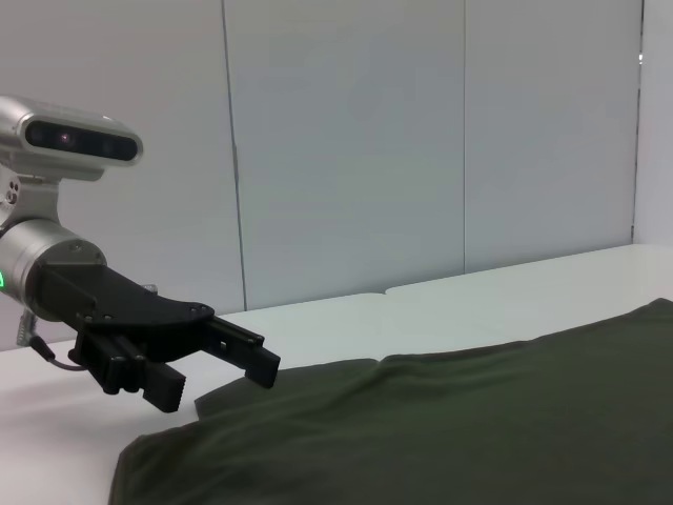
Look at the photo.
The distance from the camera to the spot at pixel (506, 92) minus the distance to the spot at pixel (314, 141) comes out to 145 millimetres.
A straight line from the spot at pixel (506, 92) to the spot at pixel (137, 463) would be 844 millimetres long.
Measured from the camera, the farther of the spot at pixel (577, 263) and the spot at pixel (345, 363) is the spot at pixel (577, 263).
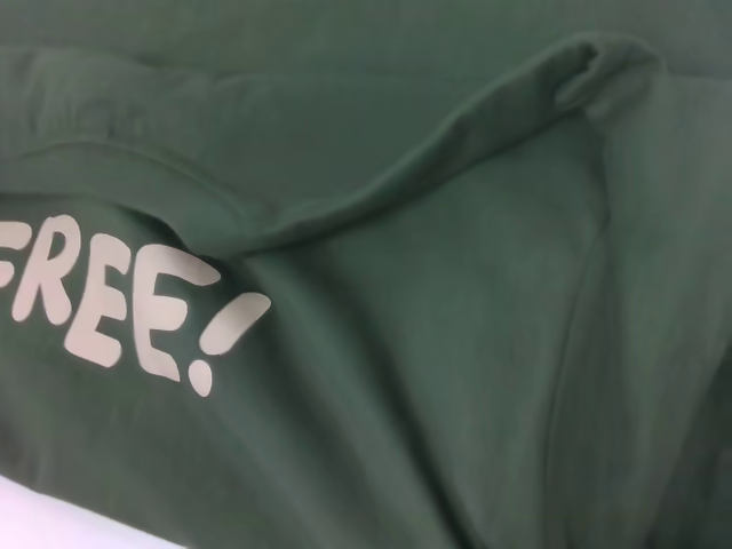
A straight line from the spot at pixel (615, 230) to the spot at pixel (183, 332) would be 169 millimetres long.
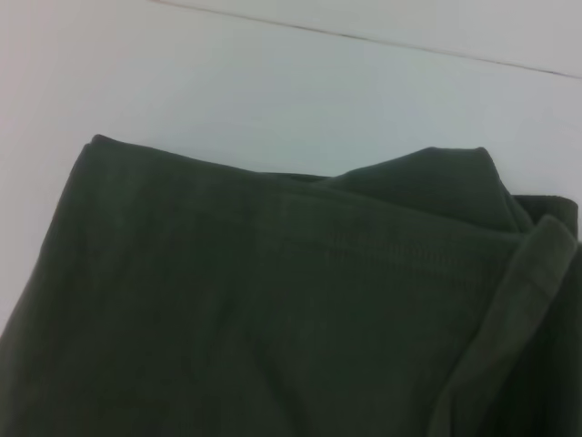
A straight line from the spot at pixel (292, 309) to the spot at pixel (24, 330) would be 112 millimetres long.
